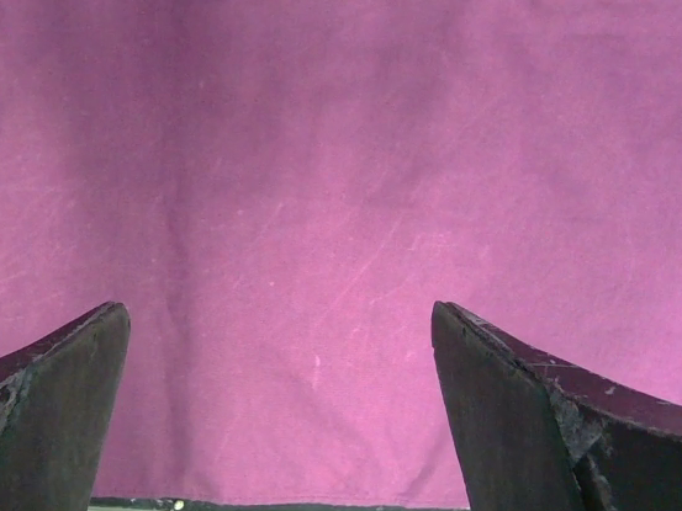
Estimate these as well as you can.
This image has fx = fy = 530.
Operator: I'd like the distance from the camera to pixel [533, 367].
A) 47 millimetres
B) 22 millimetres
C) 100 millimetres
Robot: C)
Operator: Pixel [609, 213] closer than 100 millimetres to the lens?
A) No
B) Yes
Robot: A)
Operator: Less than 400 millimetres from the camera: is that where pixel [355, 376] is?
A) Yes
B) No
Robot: A)
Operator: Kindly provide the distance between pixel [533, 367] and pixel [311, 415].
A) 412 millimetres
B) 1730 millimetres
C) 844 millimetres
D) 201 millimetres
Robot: D)
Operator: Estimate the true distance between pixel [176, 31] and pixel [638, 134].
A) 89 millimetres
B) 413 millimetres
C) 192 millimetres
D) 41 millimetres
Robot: C)
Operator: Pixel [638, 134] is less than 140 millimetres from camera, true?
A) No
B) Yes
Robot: A)
